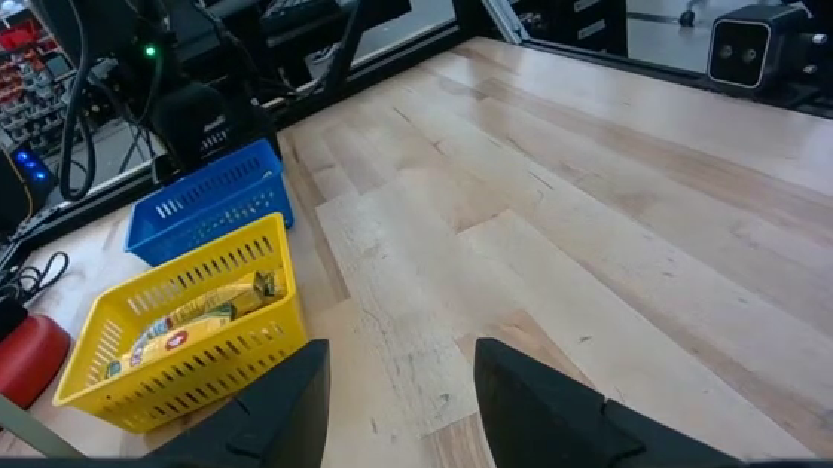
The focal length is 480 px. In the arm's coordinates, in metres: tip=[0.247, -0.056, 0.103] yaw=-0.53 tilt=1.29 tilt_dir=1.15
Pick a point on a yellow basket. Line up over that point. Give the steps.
Yellow basket: at (203, 372)
Spot straight below the gripper: below the image
Offset right in the image ≈ -0.147 m
Offset up in the image ≈ 0.116 m
Image right, in the arm's axes = (cos(yaw), sin(yaw)) = (cos(-0.53), sin(-0.53)) = (0.863, -0.506)
Image up, in the arm's axes = (-sin(yaw), cos(yaw)) = (0.506, 0.863)
Move = offset right × image right + offset up × image up = -0.147 × (0.863, -0.506) + 0.116 × (0.506, 0.863) = (-0.068, 0.174) m
New position = tip + move = (0.247, -0.056) + (-0.068, 0.174) = (0.179, 0.118) m
Length of the move = √((-0.068)² + 0.174²) = 0.187 m
Already lined up (within 0.02 m)? 0.187 ≥ 0.02, so no
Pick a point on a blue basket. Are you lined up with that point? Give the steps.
Blue basket: at (183, 228)
Spot straight below the gripper: below the image
Offset right in the image ≈ -0.200 m
Offset up in the image ≈ 0.274 m
Image right, in the arm's axes = (cos(yaw), sin(yaw)) = (cos(-0.53), sin(-0.53)) = (0.863, -0.506)
Image up, in the arm's axes = (-sin(yaw), cos(yaw)) = (0.506, 0.863)
Move = offset right × image right + offset up × image up = -0.200 × (0.863, -0.506) + 0.274 × (0.506, 0.863) = (-0.034, 0.338) m
New position = tip + move = (0.247, -0.056) + (-0.034, 0.338) = (0.213, 0.282) m
Length of the move = √((-0.034)² + 0.338²) = 0.340 m
Lined up (within 0.02 m)? 0.340 ≥ 0.02, so no
